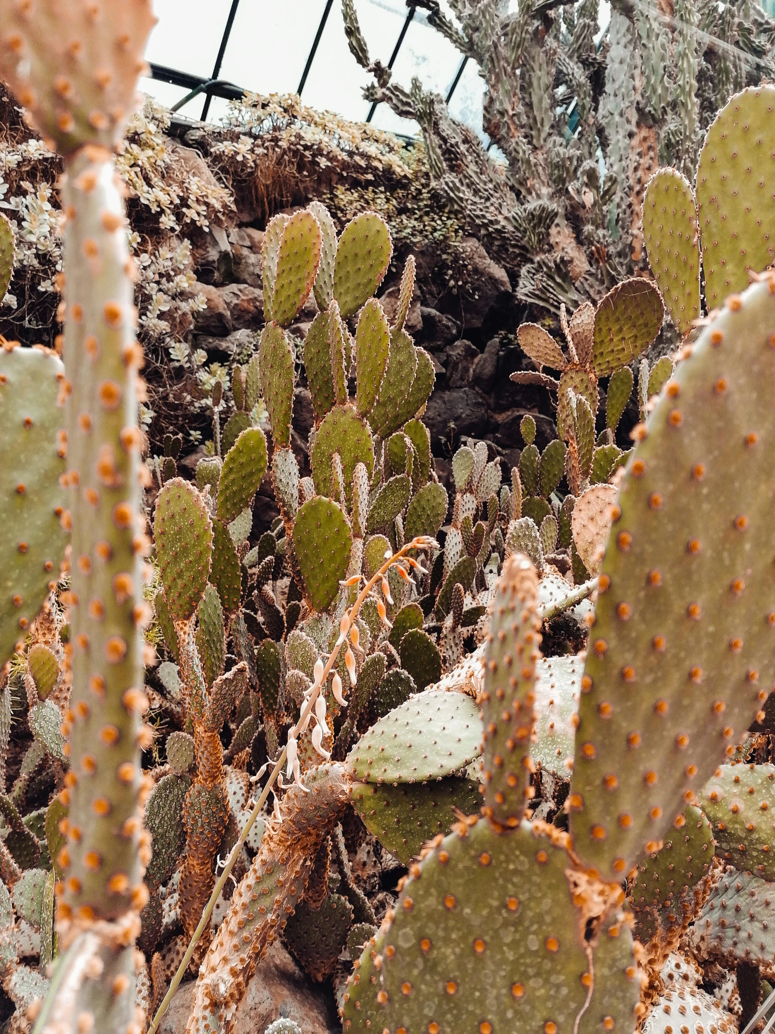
Depth reading at the cactus pad at pixel (674,245)? A rough figure will do. Tell me briefly.
Answer: Maybe 122 centimeters.
Tell me the distance from the viewpoint to the green cactus pad at pixel (509,692). A rough figure will do. Tell me briefly.
Answer: Around 56 centimeters.
Compute the depth of point (692,858) in camera coordinates. A rough figure will do. Tell me briefly.
Answer: Approximately 76 centimeters.
What's the camera's distance to point (578,851)? A rough figure will do. Tell me briefly.
Answer: I'd estimate 59 centimeters.
